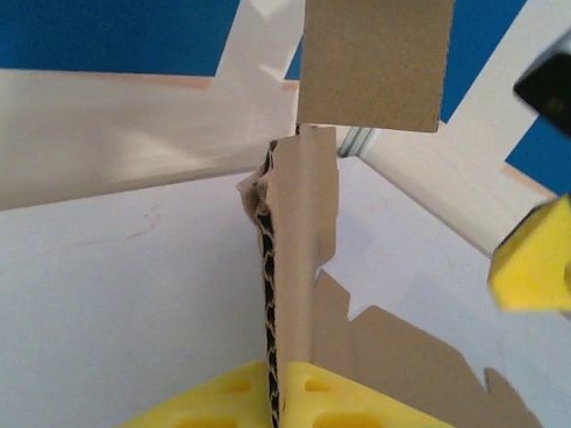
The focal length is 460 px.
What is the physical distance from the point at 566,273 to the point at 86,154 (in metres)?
0.420

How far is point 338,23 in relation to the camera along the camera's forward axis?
5.74 inches

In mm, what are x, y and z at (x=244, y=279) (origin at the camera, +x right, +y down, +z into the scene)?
(-41, 66, 457)

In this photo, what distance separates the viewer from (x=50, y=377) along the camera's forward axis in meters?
0.301

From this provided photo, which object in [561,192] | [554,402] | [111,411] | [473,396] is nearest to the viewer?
[111,411]

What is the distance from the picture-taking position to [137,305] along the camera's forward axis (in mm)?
379

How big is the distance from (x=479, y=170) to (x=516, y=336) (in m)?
0.289

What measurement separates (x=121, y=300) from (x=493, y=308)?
0.474 m

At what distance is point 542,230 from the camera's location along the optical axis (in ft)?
0.708

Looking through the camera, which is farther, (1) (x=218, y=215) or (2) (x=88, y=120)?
(1) (x=218, y=215)

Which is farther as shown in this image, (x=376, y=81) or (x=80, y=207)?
(x=80, y=207)

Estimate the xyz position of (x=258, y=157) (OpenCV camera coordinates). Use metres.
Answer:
(-0.040, -0.083, 0.678)

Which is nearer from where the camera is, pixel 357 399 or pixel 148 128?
pixel 357 399

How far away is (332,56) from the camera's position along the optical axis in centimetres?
14.8

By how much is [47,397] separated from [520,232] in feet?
0.982

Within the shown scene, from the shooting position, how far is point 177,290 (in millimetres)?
410

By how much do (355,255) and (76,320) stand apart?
341 mm

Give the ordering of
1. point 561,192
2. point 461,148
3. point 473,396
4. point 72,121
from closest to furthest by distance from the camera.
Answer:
point 72,121, point 473,396, point 561,192, point 461,148

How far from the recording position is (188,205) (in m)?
0.518

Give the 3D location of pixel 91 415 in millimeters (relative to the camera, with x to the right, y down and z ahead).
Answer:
(-127, 131, 292)

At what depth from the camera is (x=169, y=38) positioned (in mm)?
434

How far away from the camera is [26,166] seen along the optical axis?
0.406 metres

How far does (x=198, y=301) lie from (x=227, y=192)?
19.7cm
